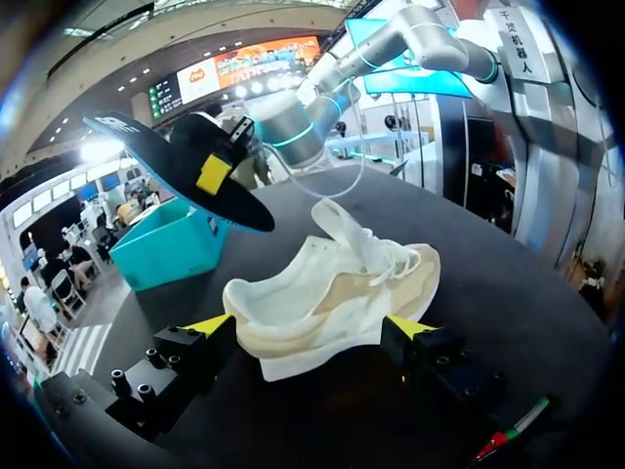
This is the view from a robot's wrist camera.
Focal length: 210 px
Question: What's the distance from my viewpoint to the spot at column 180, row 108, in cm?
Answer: 460.1 centimeters

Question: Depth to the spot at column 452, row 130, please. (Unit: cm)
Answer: 139.5 centimeters

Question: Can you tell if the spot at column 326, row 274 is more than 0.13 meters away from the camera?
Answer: yes

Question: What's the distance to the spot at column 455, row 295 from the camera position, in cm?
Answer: 24.1 centimeters

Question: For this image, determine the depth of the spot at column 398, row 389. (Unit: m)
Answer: 0.161 meters

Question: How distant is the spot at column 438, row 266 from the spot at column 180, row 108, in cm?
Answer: 741.0 centimeters

